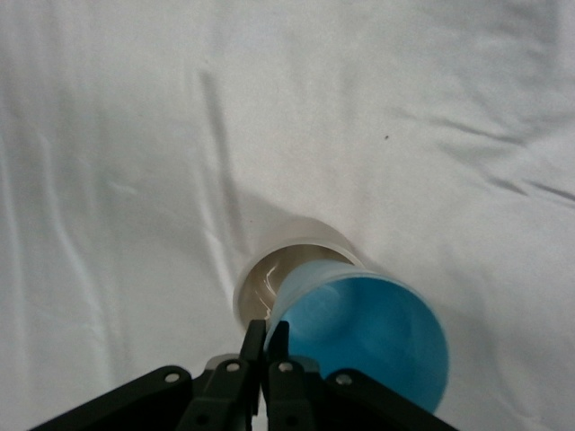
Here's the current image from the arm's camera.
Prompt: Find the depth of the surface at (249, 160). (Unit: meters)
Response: 0.293 m

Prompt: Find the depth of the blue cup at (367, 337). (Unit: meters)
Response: 0.206 m

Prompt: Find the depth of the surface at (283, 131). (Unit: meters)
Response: 0.288 m

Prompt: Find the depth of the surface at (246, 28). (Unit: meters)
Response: 0.274 m

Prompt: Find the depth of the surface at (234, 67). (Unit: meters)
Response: 0.280 m

